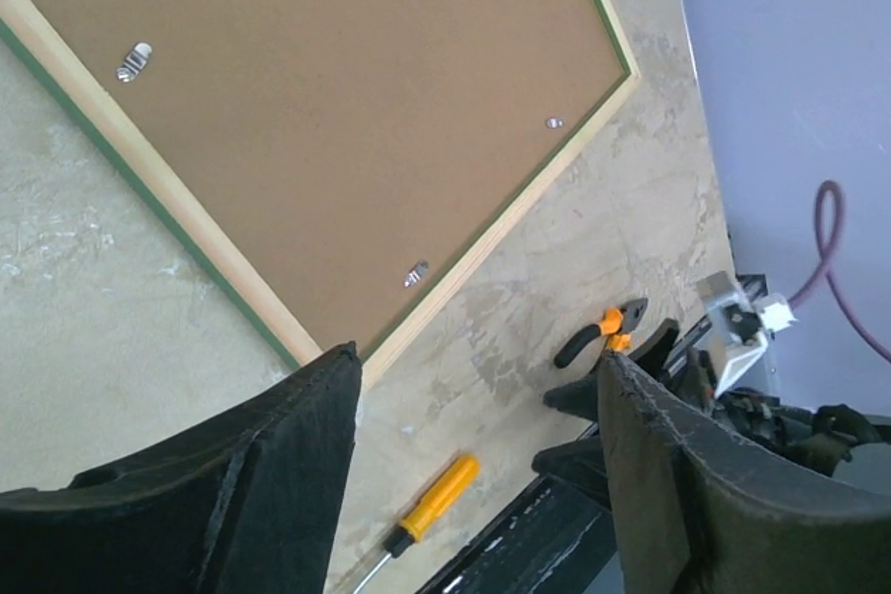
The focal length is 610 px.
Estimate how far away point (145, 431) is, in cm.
30.8
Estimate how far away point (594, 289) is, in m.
0.58
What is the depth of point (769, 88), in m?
0.75
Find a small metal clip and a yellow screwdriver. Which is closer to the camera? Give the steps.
Small metal clip: at (138, 58), depth ≈ 30.6 cm
Yellow screwdriver: at (455, 481), depth ≈ 43.3 cm
Comparison: 30.6 < 43.3
Closer to the camera: small metal clip
